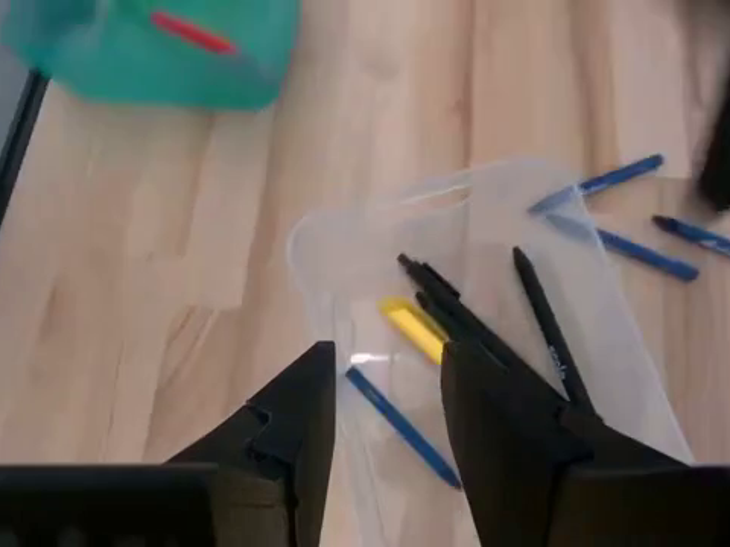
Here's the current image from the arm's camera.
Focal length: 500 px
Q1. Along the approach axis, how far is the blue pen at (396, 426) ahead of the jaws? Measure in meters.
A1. The gripper's remaining advance to be level with the blue pen at (396, 426) is 0.137 m.

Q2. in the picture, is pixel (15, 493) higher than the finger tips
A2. No.

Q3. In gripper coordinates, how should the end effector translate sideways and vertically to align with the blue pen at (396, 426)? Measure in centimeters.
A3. To center the blue pen at (396, 426) on the tool axis, the gripper moves 1.7 cm to the right and 12.3 cm down.

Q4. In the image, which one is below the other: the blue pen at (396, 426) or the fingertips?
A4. In the image, the blue pen at (396, 426) is below the fingertips.

